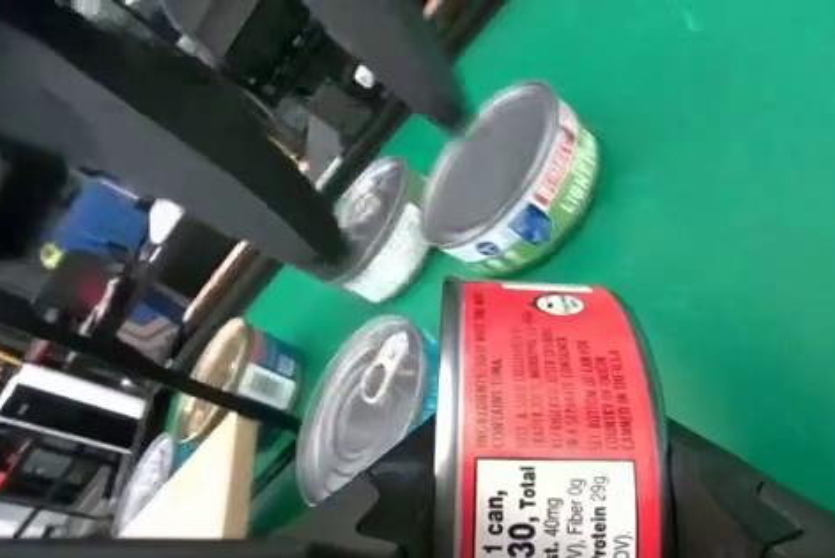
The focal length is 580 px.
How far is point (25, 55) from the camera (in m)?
0.082
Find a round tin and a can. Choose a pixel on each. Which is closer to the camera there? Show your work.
Round tin: at (377, 209), depth ≈ 32.4 cm
Can: at (512, 185), depth ≈ 23.2 cm
Comparison: 23.2 < 32.4
Closer: can
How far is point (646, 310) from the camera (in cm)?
19.5
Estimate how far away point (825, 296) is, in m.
0.153
